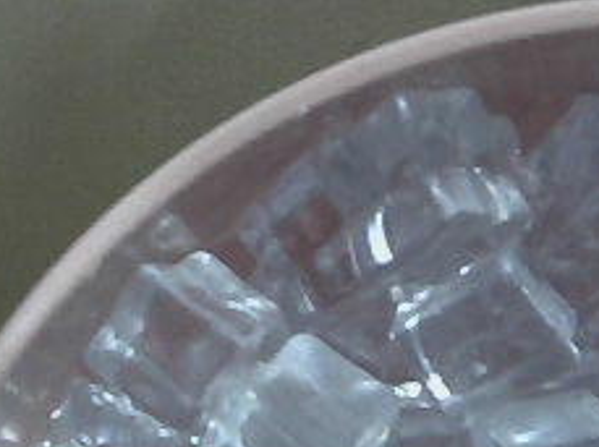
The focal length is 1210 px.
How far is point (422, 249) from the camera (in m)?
0.183
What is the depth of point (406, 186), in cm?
18.1
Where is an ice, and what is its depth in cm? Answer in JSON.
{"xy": [184, 322], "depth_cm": 19.1}
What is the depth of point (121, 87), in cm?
24.1
